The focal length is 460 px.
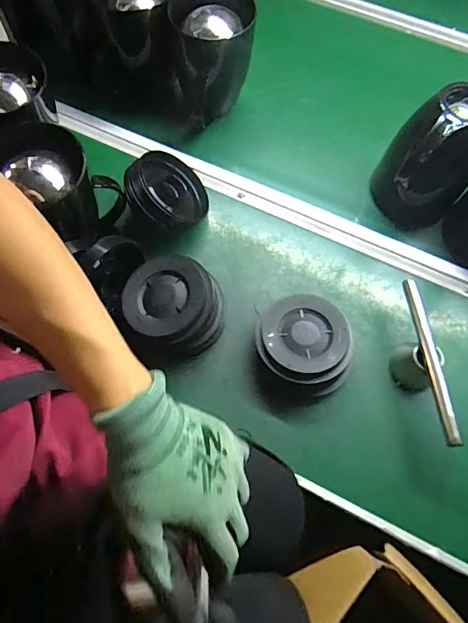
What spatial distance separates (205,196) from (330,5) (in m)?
0.551

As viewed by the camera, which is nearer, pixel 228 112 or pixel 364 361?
pixel 364 361

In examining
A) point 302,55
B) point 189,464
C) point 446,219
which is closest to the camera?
point 189,464

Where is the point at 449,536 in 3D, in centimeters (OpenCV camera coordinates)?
(24.5, 25.0, 57.3)

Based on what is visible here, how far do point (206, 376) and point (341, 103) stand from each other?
55.1 cm

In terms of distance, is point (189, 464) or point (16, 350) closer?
point (189, 464)

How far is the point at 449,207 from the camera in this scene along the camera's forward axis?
0.691 metres

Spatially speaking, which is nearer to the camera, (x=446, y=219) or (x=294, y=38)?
(x=446, y=219)

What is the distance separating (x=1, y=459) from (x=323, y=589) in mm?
372

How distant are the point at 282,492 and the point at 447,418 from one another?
0.210 metres

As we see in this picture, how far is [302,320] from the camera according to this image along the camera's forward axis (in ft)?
1.983

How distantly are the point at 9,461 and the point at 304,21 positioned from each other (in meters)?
0.894

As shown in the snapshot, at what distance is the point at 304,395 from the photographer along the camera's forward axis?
1.994ft

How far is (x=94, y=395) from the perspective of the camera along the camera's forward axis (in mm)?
320

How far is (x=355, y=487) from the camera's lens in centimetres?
59.4

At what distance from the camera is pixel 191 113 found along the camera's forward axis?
737 mm

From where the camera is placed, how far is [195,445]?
1.144ft

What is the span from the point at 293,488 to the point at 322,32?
0.801 meters

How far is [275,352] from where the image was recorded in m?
0.583

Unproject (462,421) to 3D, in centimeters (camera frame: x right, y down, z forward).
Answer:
(29.1, 13.5, 62.0)

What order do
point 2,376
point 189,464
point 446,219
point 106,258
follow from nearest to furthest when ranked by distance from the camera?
point 189,464
point 2,376
point 106,258
point 446,219

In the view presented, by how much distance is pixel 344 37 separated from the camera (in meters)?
0.824

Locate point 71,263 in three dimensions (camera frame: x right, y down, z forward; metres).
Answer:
(-0.123, -0.039, 0.340)
